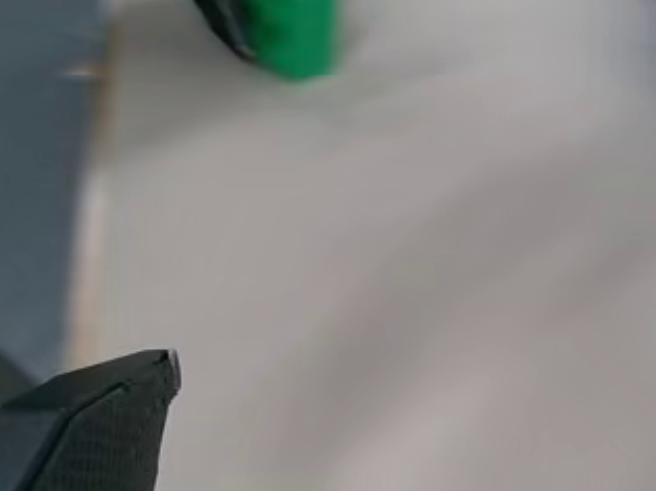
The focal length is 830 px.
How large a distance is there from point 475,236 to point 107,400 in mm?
167

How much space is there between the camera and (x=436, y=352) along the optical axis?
203mm

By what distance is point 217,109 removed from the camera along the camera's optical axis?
0.916 ft

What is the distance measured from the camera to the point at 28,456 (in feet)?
0.229

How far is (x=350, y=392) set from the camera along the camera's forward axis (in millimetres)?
194

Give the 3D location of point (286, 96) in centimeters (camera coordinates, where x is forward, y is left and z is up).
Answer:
(28.5, 1.3, 5.0)

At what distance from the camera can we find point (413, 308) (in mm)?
215

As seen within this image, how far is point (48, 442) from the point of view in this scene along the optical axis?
0.236 ft

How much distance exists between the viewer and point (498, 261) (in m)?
0.227

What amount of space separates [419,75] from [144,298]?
0.439 feet

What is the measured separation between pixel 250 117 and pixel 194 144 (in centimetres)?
2.2

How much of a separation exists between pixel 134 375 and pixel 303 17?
0.203m

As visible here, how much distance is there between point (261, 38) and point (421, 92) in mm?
57

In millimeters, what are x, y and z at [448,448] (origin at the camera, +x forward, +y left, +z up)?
(181, -27, -46)

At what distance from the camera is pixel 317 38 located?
28.4 cm

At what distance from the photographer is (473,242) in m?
0.233

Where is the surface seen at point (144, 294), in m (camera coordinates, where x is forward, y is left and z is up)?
(0.220, 0.047, -0.013)
